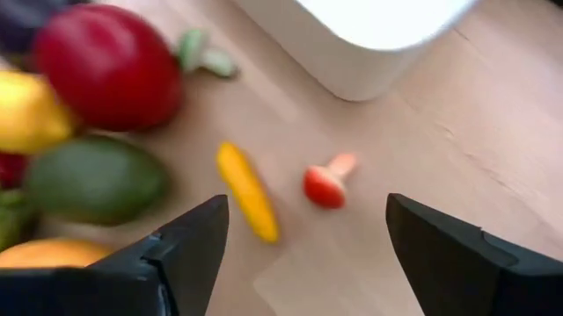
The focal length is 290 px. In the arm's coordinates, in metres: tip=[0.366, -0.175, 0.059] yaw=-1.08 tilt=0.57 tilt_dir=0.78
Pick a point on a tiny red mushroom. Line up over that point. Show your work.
Tiny red mushroom: pixel (327, 185)
Going straight down, the gripper lands at: (318, 209)
Error right in the picture ≈ 0.007 m
Error up in the picture ≈ 0.012 m
Picture right, in the arm's axes = (cos(yaw), sin(yaw)) = (cos(-1.08), sin(-1.08)) = (0.471, -0.882)
Picture up, in the arm's axes = (-sin(yaw), cos(yaw)) = (0.882, 0.471)
Move = error right × picture right + error up × picture up = 0.007 × (0.471, -0.882) + 0.012 × (0.882, 0.471) = (0.014, -0.001) m
New position = tip + move = (0.366, -0.175) + (0.014, -0.001) = (0.380, -0.176) m
Length of the move = √(0.014² + (-0.001)²) = 0.014 m
Lined up to begin with (within 0.02 m)? 0.014 < 0.02, so yes
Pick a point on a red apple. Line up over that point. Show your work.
Red apple: pixel (110, 65)
Going straight down, the gripper lands at: (318, 209)
Error right in the picture ≈ -0.098 m
Error up in the picture ≈ 0.071 m
Picture right, in the arm's axes = (cos(yaw), sin(yaw)) = (cos(-1.08), sin(-1.08)) = (0.471, -0.882)
Picture up, in the arm's axes = (-sin(yaw), cos(yaw)) = (0.882, 0.471)
Move = error right × picture right + error up × picture up = -0.098 × (0.471, -0.882) + 0.071 × (0.882, 0.471) = (0.016, 0.120) m
New position = tip + move = (0.366, -0.175) + (0.016, 0.120) = (0.382, -0.055) m
Length of the move = √(0.016² + 0.120²) = 0.121 m
Lined up to begin with (within 0.02 m)? 0.121 ≥ 0.02, so no
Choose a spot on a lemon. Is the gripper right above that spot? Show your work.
Lemon: pixel (26, 115)
Going straight down, the gripper lands at: (318, 209)
Error right in the picture ≈ -0.162 m
Error up in the picture ≈ 0.053 m
Picture right, in the arm's axes = (cos(yaw), sin(yaw)) = (cos(-1.08), sin(-1.08)) = (0.471, -0.882)
Picture up, in the arm's axes = (-sin(yaw), cos(yaw)) = (0.882, 0.471)
Move = error right × picture right + error up × picture up = -0.162 × (0.471, -0.882) + 0.053 × (0.882, 0.471) = (-0.030, 0.168) m
New position = tip + move = (0.366, -0.175) + (-0.030, 0.168) = (0.336, -0.007) m
Length of the move = √((-0.030)² + 0.168²) = 0.171 m
Lined up (within 0.02 m)? 0.171 ≥ 0.02, so no
